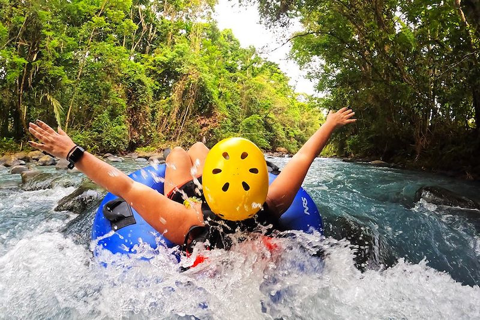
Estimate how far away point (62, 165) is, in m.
7.883
